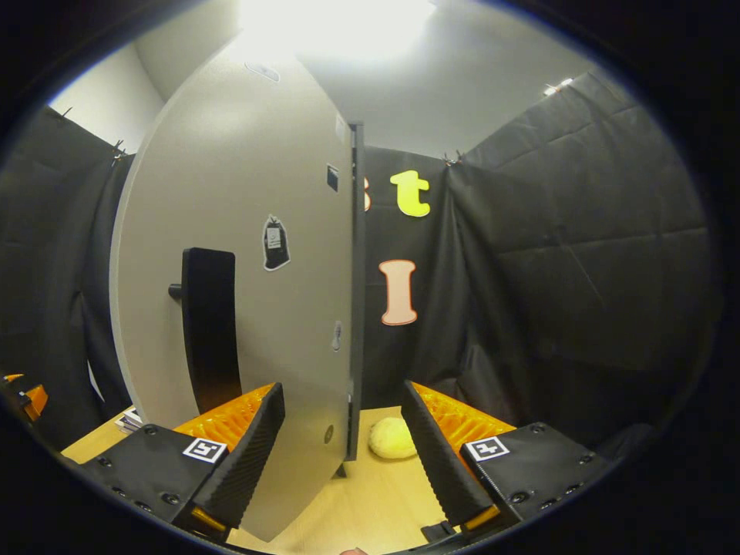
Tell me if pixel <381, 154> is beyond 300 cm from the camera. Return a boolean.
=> false
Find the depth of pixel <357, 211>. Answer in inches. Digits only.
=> 16.1
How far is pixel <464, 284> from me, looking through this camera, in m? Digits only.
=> 1.062
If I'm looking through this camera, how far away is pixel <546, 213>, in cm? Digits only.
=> 60.3
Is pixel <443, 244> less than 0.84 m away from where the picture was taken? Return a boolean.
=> false
